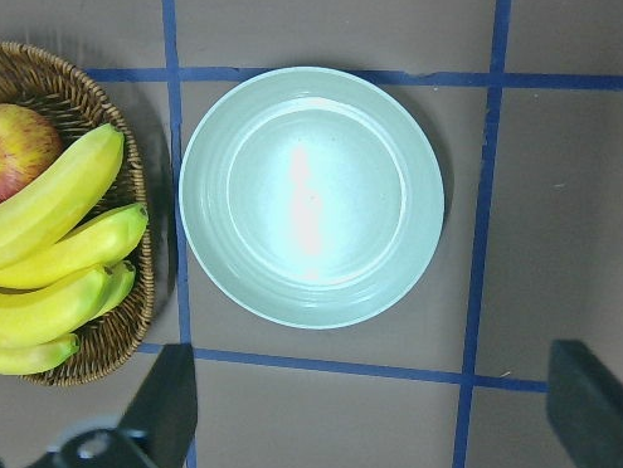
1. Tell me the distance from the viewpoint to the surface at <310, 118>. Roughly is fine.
43 centimetres
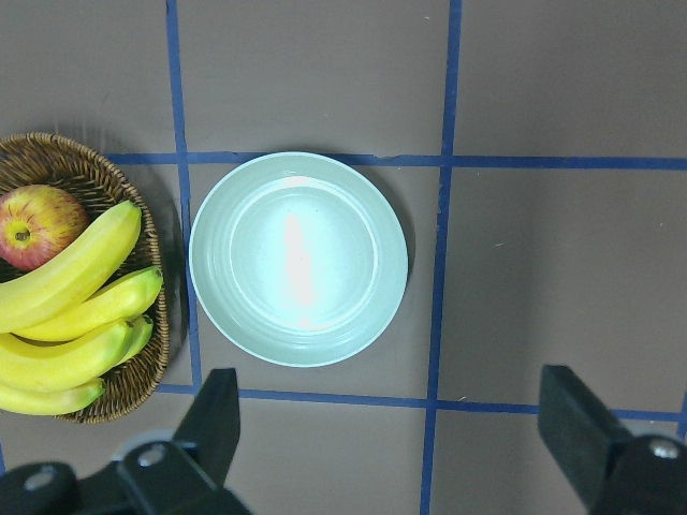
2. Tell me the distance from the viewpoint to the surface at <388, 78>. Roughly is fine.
43 centimetres
